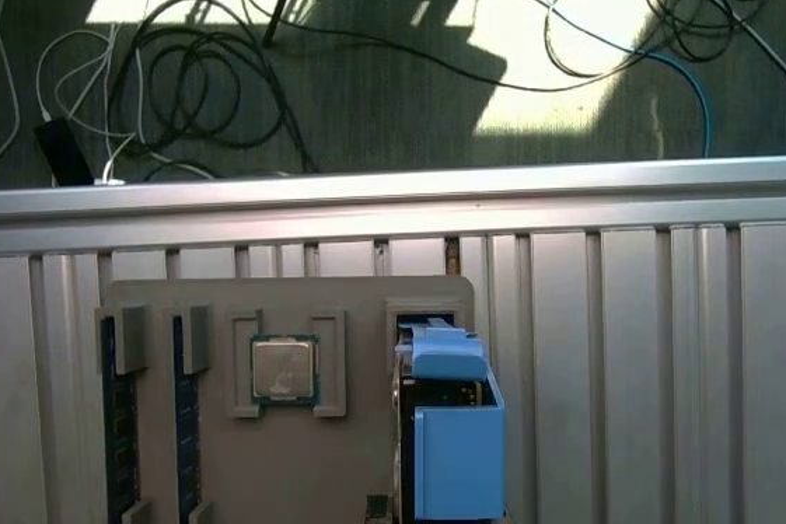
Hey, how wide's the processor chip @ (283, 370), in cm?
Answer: I'd estimate 3.6cm.
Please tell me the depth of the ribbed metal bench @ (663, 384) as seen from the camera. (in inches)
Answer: 12.4in, roughly.
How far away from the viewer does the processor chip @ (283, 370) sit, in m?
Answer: It's about 0.295m away.
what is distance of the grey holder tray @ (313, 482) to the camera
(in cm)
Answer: I'd estimate 31.0cm.
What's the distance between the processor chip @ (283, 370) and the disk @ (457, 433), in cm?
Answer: That's roughly 19.5cm.
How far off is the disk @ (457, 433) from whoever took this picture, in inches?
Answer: That's 4.6in.
